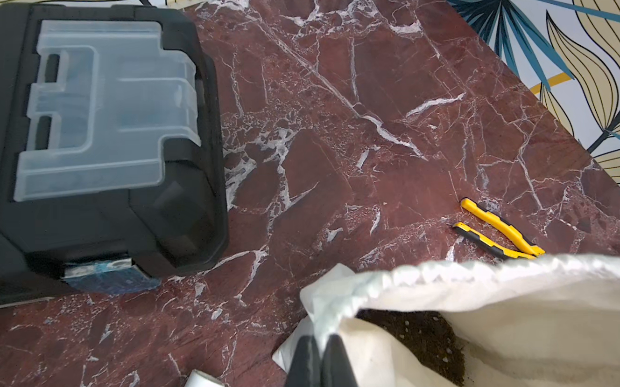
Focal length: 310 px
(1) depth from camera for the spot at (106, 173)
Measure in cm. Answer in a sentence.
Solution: From the lens, the spot at (106, 173) is about 19.9 cm away.
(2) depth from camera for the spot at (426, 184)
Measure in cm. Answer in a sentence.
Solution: From the lens, the spot at (426, 184) is about 45.1 cm away.
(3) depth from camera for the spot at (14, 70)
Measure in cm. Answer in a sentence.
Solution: From the lens, the spot at (14, 70) is about 21.1 cm away.
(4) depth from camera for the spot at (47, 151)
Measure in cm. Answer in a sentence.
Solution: From the lens, the spot at (47, 151) is about 19.6 cm away.
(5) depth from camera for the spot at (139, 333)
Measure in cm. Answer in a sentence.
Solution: From the lens, the spot at (139, 333) is about 33.5 cm away.
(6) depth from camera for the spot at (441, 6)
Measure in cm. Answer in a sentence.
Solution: From the lens, the spot at (441, 6) is about 58.7 cm away.
